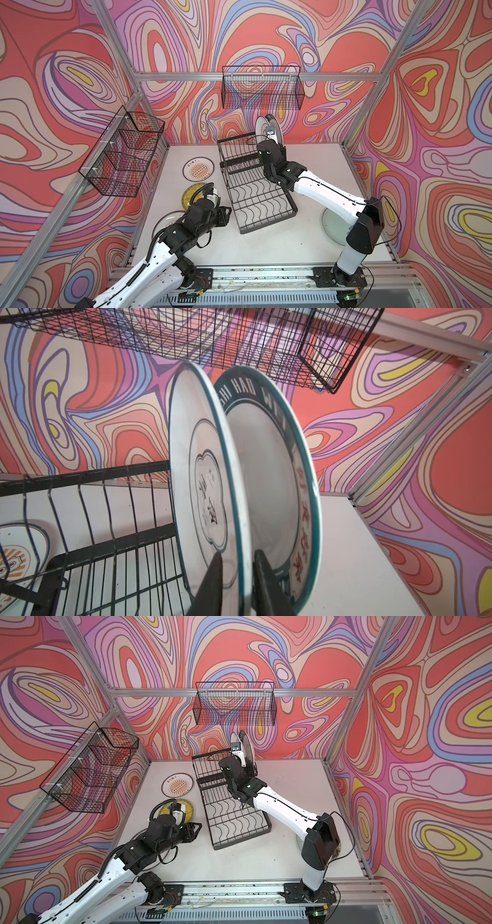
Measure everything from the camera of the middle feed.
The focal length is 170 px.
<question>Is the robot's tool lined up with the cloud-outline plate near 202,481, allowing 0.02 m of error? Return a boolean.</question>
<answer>false</answer>
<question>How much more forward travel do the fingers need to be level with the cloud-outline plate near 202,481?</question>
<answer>about 8.1 cm</answer>
